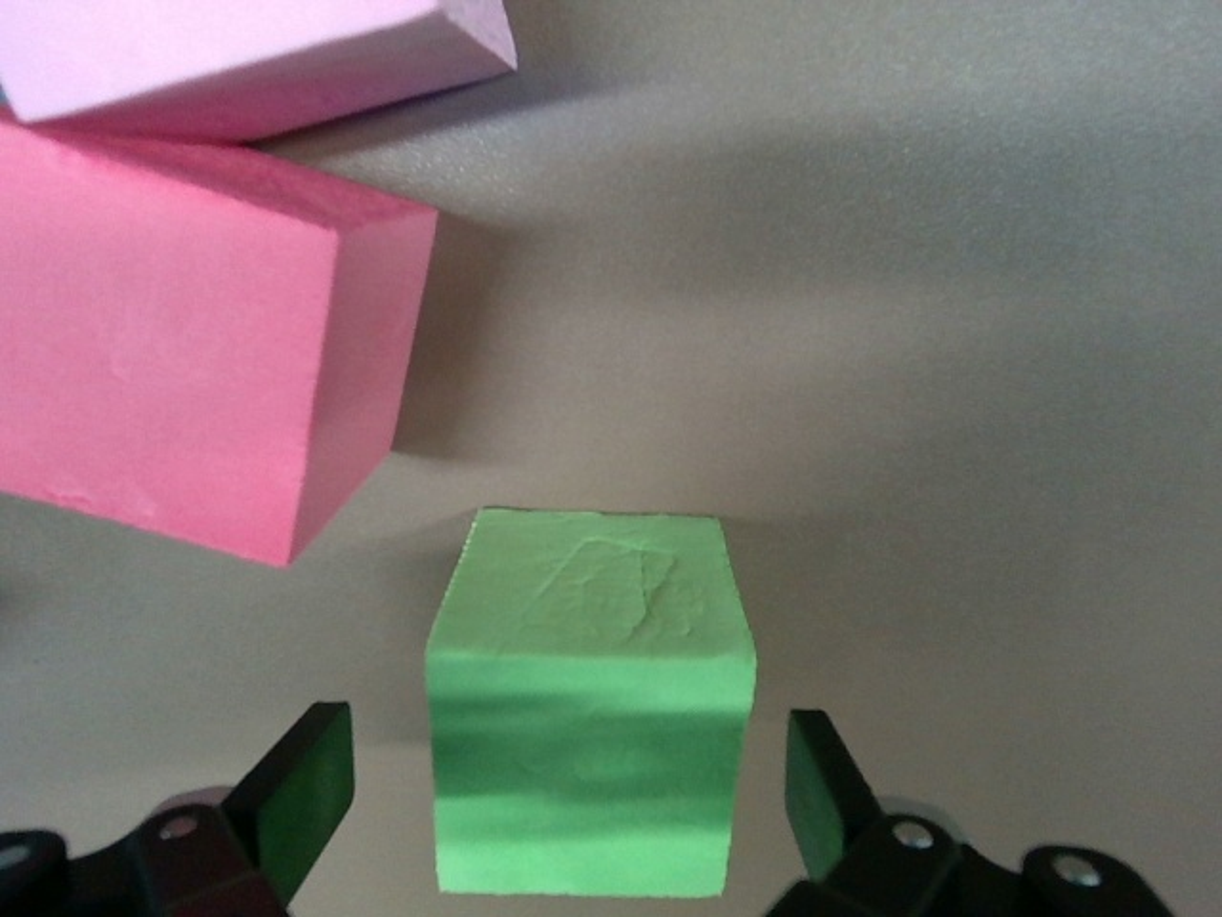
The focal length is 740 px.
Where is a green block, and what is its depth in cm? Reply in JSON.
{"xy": [589, 707], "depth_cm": 13.3}
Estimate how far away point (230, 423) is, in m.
0.118
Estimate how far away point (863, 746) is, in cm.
21.3
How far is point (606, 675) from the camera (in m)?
0.131
